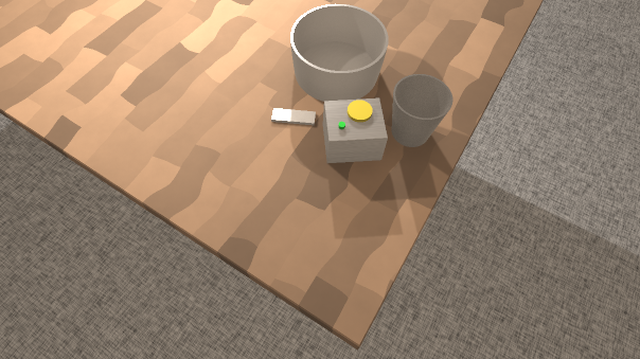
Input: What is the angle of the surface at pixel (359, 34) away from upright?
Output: 5 deg
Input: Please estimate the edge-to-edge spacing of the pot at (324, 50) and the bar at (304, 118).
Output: 3 cm
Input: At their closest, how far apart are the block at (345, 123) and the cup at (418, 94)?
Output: 2 cm
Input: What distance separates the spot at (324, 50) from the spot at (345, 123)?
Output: 23 cm
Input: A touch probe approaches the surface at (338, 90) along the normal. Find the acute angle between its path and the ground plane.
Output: 5 deg
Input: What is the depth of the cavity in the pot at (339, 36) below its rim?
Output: 8 cm
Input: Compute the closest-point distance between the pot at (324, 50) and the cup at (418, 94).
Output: 6 cm
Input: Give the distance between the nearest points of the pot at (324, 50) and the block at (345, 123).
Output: 4 cm
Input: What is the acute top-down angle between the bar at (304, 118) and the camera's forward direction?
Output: 88 deg
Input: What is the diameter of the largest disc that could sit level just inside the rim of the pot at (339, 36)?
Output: 16 cm
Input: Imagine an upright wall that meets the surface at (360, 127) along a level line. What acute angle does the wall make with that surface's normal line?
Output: 1 deg
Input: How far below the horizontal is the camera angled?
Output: 61 deg
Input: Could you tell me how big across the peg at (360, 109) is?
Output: 4 cm
